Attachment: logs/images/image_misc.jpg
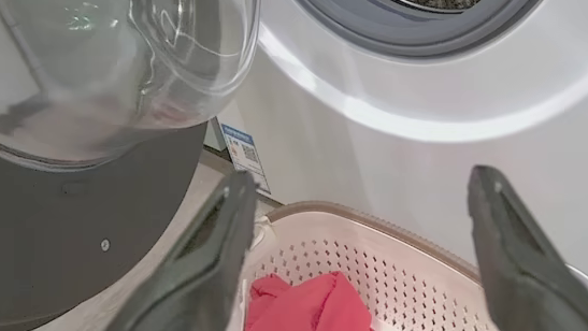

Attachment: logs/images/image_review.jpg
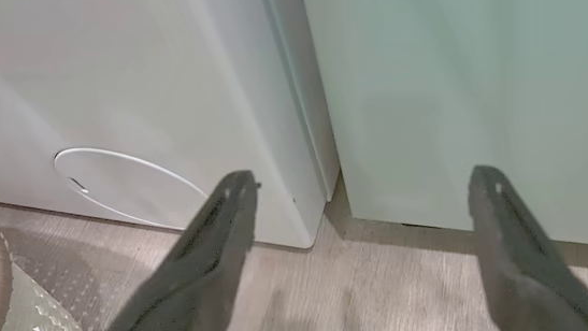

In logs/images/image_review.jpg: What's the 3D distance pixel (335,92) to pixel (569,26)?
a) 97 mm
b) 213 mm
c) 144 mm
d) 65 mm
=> a)
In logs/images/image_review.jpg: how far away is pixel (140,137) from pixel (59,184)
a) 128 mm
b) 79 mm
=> a)
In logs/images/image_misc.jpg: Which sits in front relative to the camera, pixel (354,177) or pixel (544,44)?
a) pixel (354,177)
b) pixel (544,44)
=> b)
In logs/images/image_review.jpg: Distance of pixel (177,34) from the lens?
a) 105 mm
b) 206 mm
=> b)
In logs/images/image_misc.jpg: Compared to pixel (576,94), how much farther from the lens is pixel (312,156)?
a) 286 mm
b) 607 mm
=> a)
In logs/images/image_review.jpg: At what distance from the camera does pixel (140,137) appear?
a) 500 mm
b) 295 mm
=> b)
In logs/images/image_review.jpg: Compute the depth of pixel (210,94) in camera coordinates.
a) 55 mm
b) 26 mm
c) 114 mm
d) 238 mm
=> d)
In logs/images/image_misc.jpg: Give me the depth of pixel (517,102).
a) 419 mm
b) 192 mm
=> a)
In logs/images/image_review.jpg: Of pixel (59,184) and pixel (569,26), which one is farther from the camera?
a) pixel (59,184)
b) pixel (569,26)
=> a)
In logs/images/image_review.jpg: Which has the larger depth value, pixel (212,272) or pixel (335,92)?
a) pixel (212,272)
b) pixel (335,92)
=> b)
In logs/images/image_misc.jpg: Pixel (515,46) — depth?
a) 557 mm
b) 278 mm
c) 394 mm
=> c)
